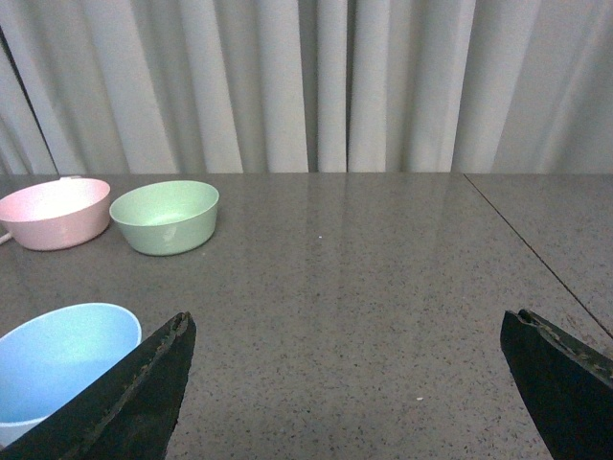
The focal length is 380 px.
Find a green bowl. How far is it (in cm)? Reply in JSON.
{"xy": [160, 227], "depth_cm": 38.1}
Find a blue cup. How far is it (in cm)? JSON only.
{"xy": [56, 354], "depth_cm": 22.1}
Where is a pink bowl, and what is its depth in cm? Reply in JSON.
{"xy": [29, 210], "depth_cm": 46.2}
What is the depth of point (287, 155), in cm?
62.3
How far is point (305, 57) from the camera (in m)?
0.560
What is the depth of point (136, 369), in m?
0.075
